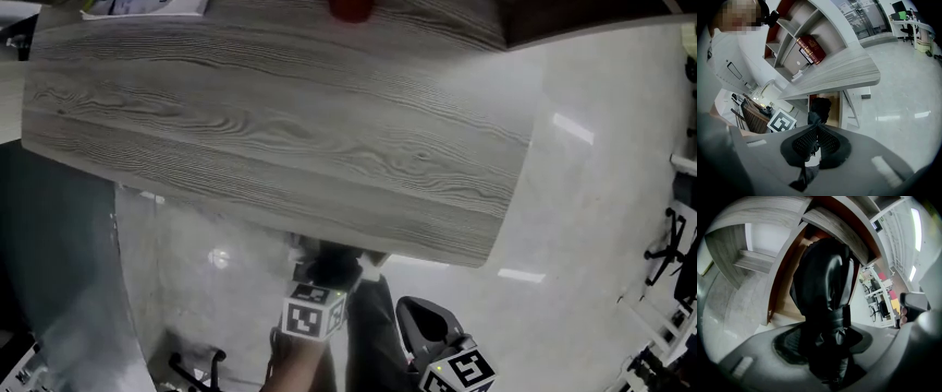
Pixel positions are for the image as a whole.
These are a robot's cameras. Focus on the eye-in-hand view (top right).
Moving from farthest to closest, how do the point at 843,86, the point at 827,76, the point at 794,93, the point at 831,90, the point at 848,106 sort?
1. the point at 794,93
2. the point at 848,106
3. the point at 827,76
4. the point at 831,90
5. the point at 843,86

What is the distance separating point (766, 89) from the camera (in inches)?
35.52

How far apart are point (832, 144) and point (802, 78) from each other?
403 millimetres

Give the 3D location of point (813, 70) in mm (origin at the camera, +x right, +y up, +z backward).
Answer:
(-30, 156, -341)

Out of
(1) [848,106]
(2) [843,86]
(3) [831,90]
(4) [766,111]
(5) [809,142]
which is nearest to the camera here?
(5) [809,142]

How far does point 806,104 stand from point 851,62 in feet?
3.19

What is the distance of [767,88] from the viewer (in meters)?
0.93

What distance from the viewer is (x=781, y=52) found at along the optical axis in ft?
1.61

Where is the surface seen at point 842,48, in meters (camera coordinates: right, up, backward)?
(0.159, 0.314, -0.303)

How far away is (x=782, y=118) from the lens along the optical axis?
15.8cm

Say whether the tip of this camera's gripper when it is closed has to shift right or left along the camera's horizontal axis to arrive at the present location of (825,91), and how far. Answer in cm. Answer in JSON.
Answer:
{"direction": "right", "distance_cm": 2.6}

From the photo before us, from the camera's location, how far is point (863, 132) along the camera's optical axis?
532 millimetres

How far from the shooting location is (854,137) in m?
0.05

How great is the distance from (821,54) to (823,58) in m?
0.04

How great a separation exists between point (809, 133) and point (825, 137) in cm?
2.5

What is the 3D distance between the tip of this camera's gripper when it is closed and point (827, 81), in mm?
108

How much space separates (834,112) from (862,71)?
0.19 m

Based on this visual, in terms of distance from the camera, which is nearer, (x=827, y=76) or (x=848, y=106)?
(x=827, y=76)

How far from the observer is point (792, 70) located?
2.625ft

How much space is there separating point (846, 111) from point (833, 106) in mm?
62

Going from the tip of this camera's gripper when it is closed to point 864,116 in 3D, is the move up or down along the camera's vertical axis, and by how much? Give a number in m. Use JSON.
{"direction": "down", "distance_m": 0.215}

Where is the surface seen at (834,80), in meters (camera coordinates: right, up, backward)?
(0.040, 0.038, -0.136)

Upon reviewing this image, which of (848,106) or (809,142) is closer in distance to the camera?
(809,142)

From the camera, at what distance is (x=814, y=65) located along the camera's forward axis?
43.9 centimetres

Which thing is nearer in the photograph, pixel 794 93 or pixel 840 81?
pixel 840 81

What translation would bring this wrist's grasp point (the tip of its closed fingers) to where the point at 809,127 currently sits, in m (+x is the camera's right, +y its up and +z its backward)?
(-0.006, 0.000, 0.016)

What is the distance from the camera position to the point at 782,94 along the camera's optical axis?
2.178ft
